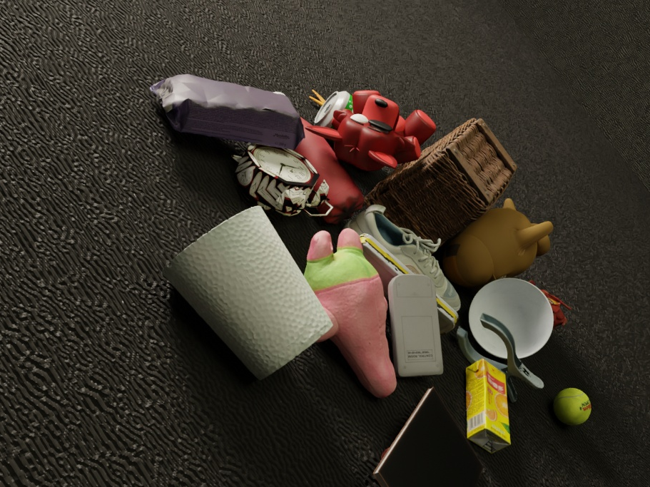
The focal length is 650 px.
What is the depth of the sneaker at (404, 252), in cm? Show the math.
Edge pixels: (349, 218), (460, 303)
Real size across the view: about 22.6 cm
Size in pixels = sqrt((460 - 349)^2 + (303 - 218)^2) = 140 px
Depth = focal length * real size / size in pixels = 650 * 22.6 / 140 = 104.9 cm
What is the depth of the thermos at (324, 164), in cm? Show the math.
Edge pixels: (301, 117), (361, 207)
Real size across the view: about 17.3 cm
Size in pixels = sqrt((361 - 301)^2 + (207 - 117)^2) = 108 px
Depth = focal length * real size / size in pixels = 650 * 17.3 / 108 = 104.1 cm
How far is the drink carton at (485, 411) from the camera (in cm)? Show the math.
Edge pixels: (483, 359), (489, 452)
Real size across the view: about 14.5 cm
Size in pixels = sqrt((489 - 483)^2 + (452 - 359)^2) = 93 px
Depth = focal length * real size / size in pixels = 650 * 14.5 / 93 = 101.3 cm
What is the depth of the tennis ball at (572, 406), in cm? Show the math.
Edge pixels: (552, 406), (592, 406)
Real size across the view: about 7.0 cm
Size in pixels = 592 - 552 = 40 px
Depth = focal length * real size / size in pixels = 650 * 7.0 / 40 = 113.8 cm
